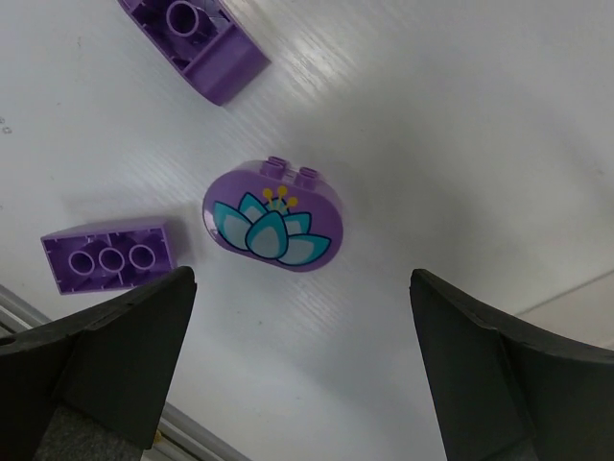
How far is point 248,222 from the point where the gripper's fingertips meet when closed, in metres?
0.035

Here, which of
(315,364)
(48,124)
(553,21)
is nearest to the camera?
(553,21)

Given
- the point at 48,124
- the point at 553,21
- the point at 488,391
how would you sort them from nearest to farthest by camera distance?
the point at 488,391 < the point at 553,21 < the point at 48,124

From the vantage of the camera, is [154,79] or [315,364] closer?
[154,79]

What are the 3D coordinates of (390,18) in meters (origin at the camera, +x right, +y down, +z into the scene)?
(0.033, -0.093, 0.166)

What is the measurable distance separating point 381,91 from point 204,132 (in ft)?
0.285

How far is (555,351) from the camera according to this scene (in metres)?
0.069

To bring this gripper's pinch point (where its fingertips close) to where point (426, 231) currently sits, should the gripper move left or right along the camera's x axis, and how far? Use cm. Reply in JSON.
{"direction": "right", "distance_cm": 6.3}

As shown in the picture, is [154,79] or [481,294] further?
[481,294]

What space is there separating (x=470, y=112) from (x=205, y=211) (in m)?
0.130

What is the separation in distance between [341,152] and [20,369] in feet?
0.489

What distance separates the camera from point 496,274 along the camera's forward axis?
20.0 centimetres

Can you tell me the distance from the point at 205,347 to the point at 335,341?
3.02 inches

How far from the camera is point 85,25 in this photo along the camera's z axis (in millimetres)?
172

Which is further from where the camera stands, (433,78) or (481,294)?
(481,294)

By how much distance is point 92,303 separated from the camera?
21.6 cm

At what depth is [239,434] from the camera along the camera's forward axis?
9.48 inches

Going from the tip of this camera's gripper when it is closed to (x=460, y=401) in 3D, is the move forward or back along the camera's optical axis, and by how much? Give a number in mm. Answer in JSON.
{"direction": "back", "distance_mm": 51}

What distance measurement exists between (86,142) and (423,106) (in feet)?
0.548

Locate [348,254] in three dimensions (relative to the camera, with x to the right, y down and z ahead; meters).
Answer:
(0.018, 0.014, 0.200)

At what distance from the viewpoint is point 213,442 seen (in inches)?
9.61

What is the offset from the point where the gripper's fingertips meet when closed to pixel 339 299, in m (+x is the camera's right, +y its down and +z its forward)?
(0.019, 0.020, 0.059)

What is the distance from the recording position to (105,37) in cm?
17.3

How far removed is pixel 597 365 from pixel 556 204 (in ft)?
0.534

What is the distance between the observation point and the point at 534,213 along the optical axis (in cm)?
18.9

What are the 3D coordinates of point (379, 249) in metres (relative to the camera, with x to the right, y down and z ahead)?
(0.034, 0.011, 0.198)

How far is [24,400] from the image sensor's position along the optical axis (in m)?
0.064
